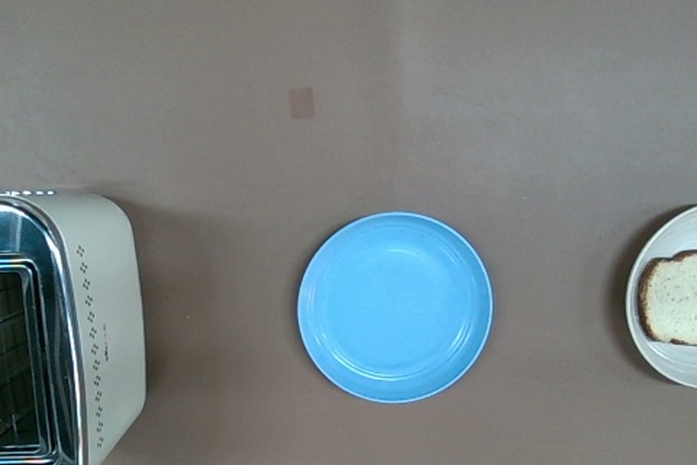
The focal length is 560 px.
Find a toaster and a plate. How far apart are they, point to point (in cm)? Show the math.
Toaster: pixel (36, 264), depth ≈ 40.3 cm
Plate: pixel (393, 293), depth ≈ 58.6 cm
Difference in the image plane ≈ 28.4 cm
Depth difference = 58.6 - 40.3 = 18.3 cm
Total distance = √(difference in the image plane² + depth difference²) = √(28.4² + 18.3²) = 33.8 cm
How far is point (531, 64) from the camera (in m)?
0.56
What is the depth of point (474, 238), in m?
0.58
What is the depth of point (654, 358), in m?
0.58
